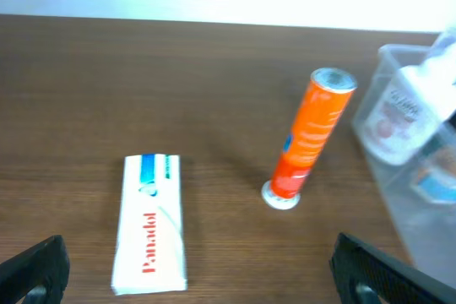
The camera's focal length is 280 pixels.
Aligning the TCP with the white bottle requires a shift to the right.
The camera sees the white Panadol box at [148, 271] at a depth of 20cm.
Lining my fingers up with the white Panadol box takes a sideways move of 4cm to the left.
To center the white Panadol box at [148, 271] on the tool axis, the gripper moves 4cm to the left and 9cm down.
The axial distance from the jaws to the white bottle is 17cm.
